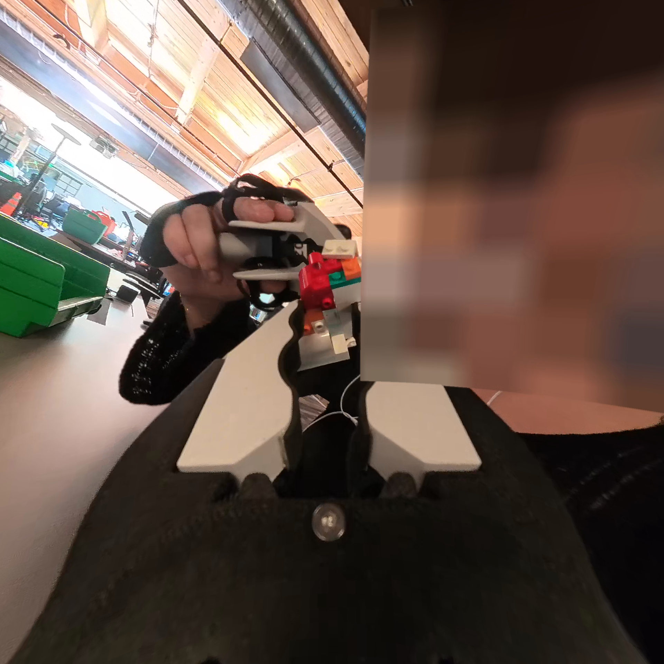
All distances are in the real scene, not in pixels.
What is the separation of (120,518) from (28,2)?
671.6 cm

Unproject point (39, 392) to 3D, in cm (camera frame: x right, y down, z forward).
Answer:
(-28.3, 5.8, 26.9)

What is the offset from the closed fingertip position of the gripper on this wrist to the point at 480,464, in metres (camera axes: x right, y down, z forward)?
(0.034, 0.045, -0.089)

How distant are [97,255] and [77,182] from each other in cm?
270.7

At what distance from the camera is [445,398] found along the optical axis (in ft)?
0.265

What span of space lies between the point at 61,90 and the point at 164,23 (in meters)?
2.210

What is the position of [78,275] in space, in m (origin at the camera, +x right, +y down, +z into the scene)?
(-0.449, -0.100, 0.494)

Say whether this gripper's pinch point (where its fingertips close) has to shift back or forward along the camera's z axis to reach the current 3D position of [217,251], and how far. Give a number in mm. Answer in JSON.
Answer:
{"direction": "forward", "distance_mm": 67}

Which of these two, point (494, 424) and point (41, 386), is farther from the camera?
point (41, 386)

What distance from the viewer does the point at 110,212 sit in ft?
15.811

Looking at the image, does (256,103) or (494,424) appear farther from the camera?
(256,103)

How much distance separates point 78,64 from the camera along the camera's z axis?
3993 mm

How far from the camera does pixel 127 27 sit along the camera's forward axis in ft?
12.562

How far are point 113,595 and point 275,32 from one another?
274.0cm

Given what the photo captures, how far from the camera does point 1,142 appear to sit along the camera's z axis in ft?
13.746

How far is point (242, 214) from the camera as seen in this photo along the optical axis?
18.8 cm

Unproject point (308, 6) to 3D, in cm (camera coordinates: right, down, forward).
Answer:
(-19.7, -274.6, 235.2)

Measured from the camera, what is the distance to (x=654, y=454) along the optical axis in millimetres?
221

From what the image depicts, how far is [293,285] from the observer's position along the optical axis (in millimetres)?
222

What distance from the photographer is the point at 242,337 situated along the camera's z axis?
0.308 metres

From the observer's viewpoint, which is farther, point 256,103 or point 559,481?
point 256,103

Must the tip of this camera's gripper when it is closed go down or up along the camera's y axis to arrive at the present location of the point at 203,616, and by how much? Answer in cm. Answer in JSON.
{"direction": "down", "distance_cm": 5.6}

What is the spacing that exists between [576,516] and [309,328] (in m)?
0.255

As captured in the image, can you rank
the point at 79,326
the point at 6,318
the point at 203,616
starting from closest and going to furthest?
1. the point at 203,616
2. the point at 6,318
3. the point at 79,326

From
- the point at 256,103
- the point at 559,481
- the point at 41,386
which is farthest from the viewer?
the point at 256,103

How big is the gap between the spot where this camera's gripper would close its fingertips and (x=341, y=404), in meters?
0.224

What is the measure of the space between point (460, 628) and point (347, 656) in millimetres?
16
